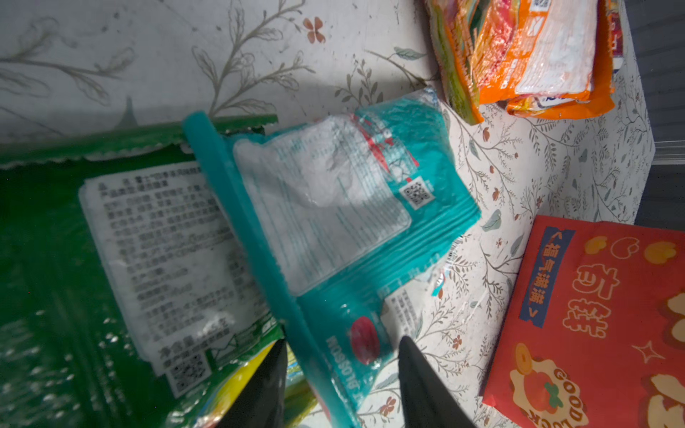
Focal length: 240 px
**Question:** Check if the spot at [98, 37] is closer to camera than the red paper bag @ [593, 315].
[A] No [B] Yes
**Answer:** [B]

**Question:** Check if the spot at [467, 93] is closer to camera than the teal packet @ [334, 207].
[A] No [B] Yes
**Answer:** [A]

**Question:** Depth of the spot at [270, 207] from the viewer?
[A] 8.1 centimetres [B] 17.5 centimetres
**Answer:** [A]

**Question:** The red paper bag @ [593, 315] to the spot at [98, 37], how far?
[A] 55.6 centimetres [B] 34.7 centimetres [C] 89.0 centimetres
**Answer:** [B]

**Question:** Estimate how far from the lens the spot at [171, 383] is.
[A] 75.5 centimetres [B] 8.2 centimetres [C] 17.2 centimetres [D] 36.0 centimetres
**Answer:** [B]

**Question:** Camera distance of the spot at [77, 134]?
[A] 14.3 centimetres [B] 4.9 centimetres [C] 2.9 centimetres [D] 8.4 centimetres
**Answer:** [D]

